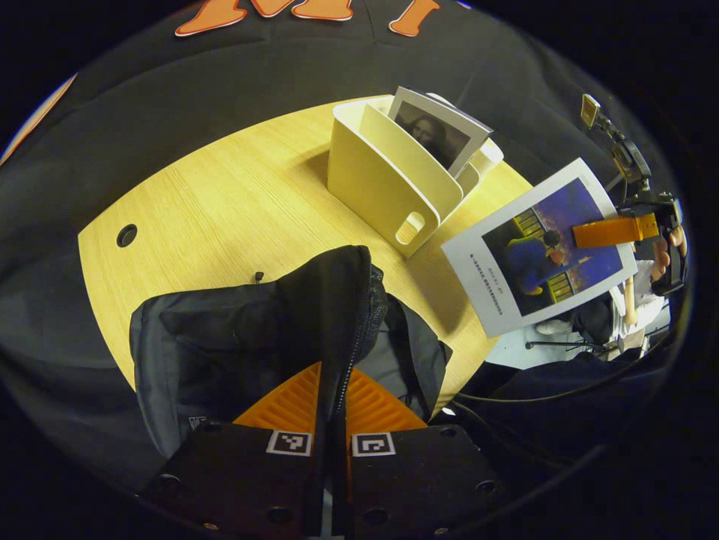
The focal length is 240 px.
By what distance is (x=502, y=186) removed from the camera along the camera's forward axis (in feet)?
2.02

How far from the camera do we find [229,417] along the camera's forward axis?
0.22m

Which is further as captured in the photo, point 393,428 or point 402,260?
point 402,260

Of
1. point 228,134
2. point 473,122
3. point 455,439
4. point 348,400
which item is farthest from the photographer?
point 228,134

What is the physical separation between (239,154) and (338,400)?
57.7 centimetres

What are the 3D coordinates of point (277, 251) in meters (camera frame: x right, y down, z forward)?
(-0.135, -0.035, 0.379)

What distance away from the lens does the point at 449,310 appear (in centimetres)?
40.8

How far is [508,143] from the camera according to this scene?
28.15 inches

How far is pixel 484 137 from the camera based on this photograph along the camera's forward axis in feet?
0.87

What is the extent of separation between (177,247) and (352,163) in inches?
13.70

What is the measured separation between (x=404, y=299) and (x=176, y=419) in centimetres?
41.0

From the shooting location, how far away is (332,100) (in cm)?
57.0

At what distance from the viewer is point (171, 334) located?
0.23 m

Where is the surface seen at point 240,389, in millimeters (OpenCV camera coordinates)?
(-147, 175, 243)

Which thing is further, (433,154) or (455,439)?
(433,154)

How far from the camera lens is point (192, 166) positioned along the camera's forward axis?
40.9 centimetres

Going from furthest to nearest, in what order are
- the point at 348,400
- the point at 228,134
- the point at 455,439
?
the point at 228,134 → the point at 348,400 → the point at 455,439

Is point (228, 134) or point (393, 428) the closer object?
point (393, 428)

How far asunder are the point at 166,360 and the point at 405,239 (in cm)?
44.0

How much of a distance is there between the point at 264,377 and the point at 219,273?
20.4 cm

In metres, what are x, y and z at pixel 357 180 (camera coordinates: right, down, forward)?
(0.000, -0.162, 0.360)

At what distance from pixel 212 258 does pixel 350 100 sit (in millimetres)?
703

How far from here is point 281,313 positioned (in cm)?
29.7
